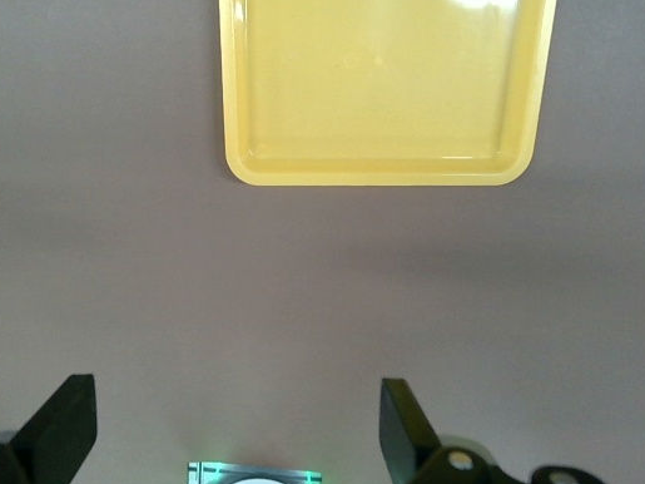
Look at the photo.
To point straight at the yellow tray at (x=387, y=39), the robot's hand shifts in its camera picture up.
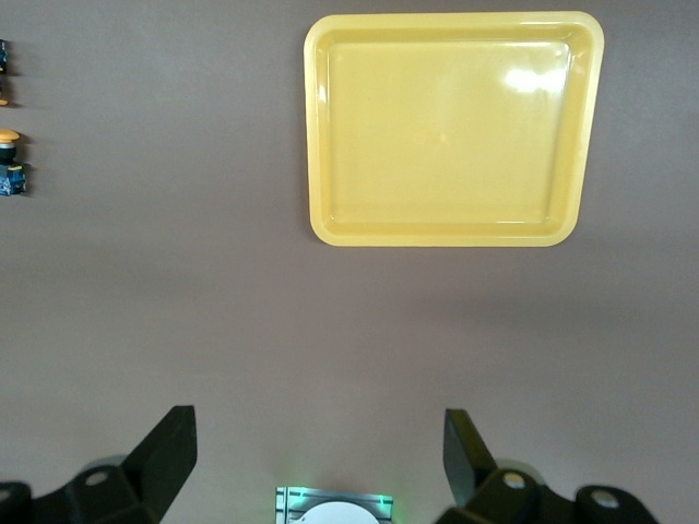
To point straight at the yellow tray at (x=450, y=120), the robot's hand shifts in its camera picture up.
